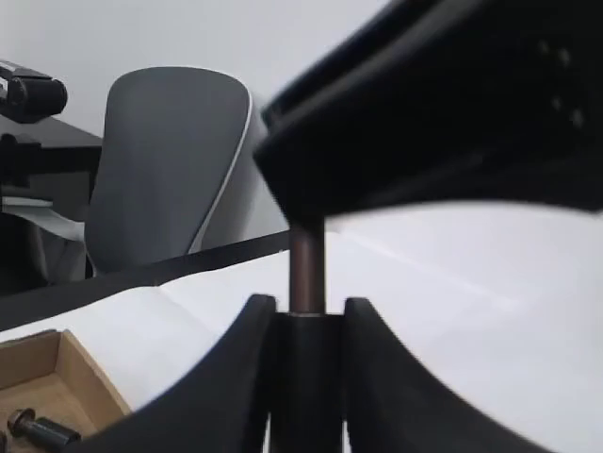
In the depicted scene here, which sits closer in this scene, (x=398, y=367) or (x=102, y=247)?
(x=398, y=367)

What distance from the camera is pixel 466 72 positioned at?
87 millimetres

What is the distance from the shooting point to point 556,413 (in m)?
0.457

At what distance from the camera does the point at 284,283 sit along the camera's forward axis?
648 mm

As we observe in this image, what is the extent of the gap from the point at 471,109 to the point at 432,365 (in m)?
0.471

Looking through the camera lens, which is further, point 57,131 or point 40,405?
point 57,131

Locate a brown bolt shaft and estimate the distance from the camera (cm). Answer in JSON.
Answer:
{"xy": [303, 269], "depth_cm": 11.0}

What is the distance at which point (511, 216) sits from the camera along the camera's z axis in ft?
2.265

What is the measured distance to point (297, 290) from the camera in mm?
110

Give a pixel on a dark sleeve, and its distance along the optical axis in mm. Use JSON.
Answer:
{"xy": [306, 362], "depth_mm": 103}

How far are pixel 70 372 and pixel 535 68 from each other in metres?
0.426

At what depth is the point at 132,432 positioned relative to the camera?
6.2cm

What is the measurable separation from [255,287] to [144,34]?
0.871 m

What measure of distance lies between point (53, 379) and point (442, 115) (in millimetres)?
431

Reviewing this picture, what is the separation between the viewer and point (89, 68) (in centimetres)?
141.1

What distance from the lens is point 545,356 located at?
557 mm

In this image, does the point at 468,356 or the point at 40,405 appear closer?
the point at 40,405

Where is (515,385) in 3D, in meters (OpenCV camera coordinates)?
(0.224, 0.188, 0.493)

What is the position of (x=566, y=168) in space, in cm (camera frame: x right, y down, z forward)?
(5.0, -0.7, 8.9)
